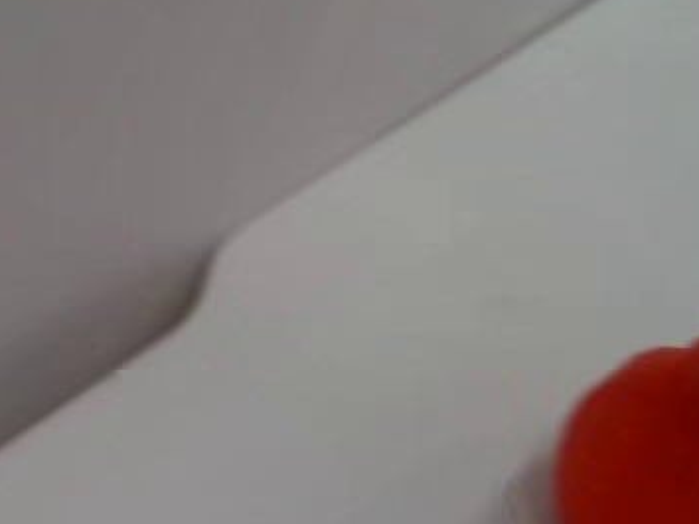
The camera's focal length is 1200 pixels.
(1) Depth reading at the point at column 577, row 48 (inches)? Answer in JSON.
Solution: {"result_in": 23.4}
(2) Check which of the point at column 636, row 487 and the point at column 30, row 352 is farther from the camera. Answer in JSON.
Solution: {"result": "point at column 30, row 352"}
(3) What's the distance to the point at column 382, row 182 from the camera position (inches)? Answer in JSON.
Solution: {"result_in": 19.4}
